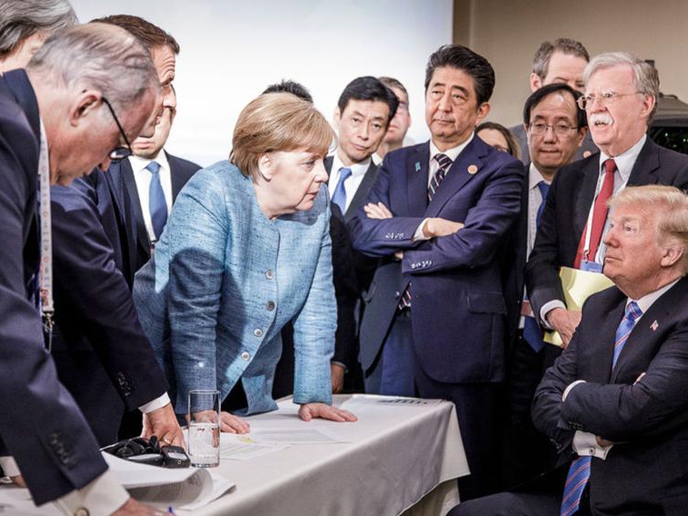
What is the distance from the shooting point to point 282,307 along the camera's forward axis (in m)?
2.40

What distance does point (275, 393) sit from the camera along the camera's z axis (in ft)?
11.1

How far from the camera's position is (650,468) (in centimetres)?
222

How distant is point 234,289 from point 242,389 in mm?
307

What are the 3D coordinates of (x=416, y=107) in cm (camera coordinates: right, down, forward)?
(40, -82, 519)

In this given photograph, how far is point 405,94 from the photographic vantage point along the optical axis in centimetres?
473

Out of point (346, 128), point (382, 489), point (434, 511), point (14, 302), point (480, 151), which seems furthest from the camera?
point (346, 128)

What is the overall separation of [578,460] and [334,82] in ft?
8.03

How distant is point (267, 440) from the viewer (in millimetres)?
2091

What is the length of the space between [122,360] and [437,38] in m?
3.95

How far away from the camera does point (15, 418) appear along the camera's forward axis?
1193 mm

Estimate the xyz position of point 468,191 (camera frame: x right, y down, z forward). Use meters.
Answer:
(0.42, -0.22, 3.18)

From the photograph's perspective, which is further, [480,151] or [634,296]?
[480,151]

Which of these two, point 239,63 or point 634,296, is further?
point 239,63

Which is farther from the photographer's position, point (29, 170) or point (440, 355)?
point (440, 355)

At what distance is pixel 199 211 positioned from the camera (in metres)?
2.26

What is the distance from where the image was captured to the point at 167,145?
11.7 ft

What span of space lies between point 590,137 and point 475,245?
133 cm

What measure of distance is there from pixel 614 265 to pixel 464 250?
66 centimetres

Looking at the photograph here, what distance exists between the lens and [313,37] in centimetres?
420

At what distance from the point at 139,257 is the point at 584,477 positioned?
4.55ft

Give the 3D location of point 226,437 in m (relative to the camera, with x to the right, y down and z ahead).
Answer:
(-0.26, 0.40, 2.10)

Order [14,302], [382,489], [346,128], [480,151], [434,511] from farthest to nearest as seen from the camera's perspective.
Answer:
[346,128] → [480,151] → [434,511] → [382,489] → [14,302]
